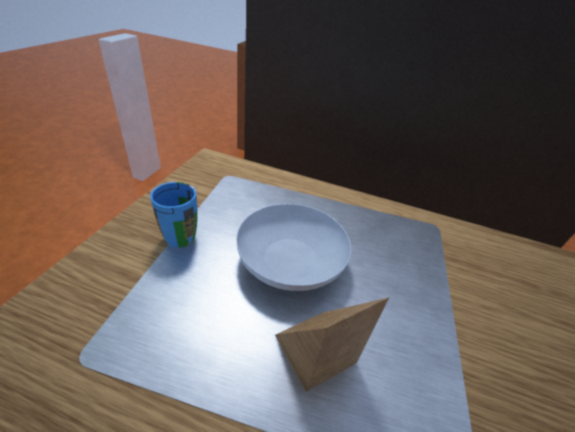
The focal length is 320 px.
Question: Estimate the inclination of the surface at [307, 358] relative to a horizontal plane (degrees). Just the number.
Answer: 90

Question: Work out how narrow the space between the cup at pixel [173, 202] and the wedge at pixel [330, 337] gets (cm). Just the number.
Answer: 21

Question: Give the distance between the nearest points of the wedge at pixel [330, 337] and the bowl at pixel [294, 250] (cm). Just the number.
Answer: 3

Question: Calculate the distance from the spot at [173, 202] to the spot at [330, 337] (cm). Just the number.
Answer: 35

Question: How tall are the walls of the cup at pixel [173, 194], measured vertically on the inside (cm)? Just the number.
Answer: 9

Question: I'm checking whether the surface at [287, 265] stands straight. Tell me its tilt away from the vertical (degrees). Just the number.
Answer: 90

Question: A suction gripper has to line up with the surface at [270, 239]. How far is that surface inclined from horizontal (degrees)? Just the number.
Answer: 23

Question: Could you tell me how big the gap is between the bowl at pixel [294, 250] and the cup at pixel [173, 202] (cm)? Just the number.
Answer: 7

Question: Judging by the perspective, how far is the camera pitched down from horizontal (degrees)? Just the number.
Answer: 40

